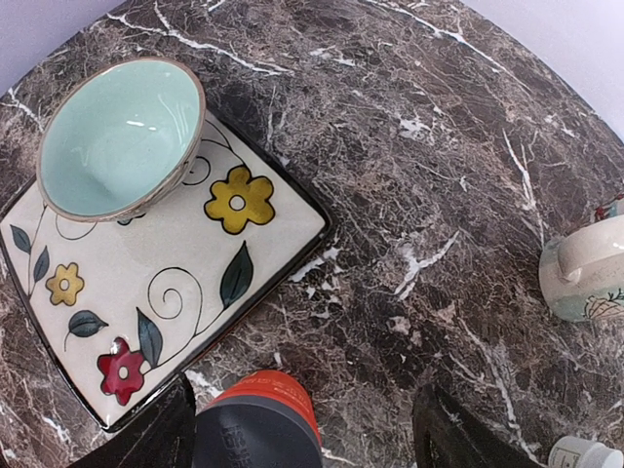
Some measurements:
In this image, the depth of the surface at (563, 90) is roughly 29.0 cm.
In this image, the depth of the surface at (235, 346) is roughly 20.4 cm.
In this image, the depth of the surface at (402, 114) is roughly 26.4 cm.
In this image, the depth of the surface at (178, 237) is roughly 21.6 cm.
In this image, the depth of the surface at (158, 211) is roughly 22.2 cm.
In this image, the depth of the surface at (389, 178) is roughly 24.3 cm.
